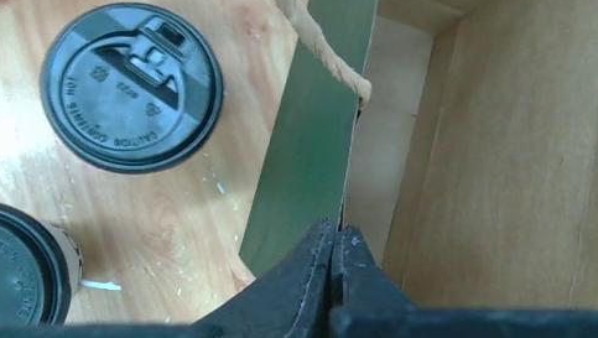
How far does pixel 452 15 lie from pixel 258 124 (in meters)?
0.162

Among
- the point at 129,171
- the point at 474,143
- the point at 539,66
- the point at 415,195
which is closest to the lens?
the point at 539,66

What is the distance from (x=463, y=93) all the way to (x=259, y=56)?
0.160 meters

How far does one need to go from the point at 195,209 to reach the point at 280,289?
31.0 centimetres

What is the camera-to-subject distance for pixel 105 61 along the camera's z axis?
0.915 feet

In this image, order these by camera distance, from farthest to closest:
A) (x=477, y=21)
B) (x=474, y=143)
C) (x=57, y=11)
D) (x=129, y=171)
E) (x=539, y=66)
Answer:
1. (x=57, y=11)
2. (x=477, y=21)
3. (x=474, y=143)
4. (x=129, y=171)
5. (x=539, y=66)

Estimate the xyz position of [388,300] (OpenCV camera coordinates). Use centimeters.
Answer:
(1.5, 2.2, 8.7)

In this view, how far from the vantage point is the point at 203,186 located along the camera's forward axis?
39.9 centimetres

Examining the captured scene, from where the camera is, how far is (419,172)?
0.368m

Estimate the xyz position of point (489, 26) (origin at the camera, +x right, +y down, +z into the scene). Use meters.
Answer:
(0.120, -0.090, 0.324)

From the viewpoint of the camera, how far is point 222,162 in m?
0.402

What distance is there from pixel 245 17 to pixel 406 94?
13.5cm

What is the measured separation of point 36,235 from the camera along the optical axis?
10.82 inches

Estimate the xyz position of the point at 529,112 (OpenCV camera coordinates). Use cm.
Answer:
(12.0, -3.0, 26.4)

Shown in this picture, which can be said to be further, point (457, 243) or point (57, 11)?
point (57, 11)

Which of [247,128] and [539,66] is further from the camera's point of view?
[247,128]

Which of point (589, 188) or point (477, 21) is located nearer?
point (589, 188)

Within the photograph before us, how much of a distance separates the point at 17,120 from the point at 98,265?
113 mm

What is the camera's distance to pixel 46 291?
0.268m

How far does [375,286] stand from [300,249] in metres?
0.027

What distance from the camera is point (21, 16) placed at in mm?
385

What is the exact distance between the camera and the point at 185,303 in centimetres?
39.3

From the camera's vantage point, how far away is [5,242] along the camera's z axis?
0.265 metres
